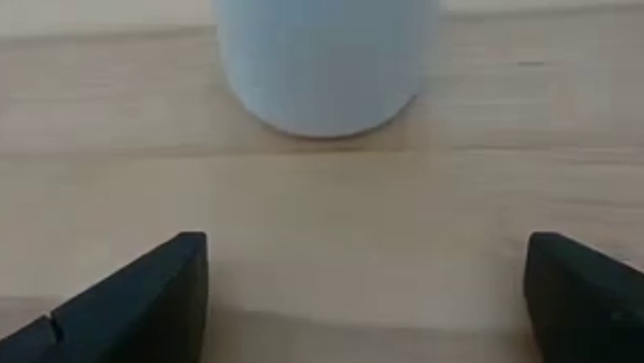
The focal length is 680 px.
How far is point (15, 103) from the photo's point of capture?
0.127m

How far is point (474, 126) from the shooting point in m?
0.125

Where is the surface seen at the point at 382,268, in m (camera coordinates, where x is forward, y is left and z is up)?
(0.114, -0.010, -0.014)

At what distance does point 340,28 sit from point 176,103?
1.79 inches

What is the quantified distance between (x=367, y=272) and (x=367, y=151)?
23mm

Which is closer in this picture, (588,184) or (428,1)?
(428,1)

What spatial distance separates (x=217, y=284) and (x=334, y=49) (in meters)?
0.044

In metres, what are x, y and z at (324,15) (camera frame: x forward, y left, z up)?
(0.092, 0.000, 0.023)

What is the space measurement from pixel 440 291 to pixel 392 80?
0.035 m

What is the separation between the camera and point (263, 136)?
0.409ft

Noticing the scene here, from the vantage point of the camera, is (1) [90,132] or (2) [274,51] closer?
(2) [274,51]

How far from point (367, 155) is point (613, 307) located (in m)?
0.053

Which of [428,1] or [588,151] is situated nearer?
[428,1]

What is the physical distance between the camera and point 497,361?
10.8cm

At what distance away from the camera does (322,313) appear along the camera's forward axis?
111mm

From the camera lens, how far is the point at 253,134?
12.5cm

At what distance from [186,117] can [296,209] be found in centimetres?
2.8

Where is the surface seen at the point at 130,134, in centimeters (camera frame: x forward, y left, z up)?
(12.5, 3.6, 0.9)

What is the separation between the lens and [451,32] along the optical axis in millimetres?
135

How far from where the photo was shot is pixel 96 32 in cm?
13.5

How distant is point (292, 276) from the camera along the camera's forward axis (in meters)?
0.113
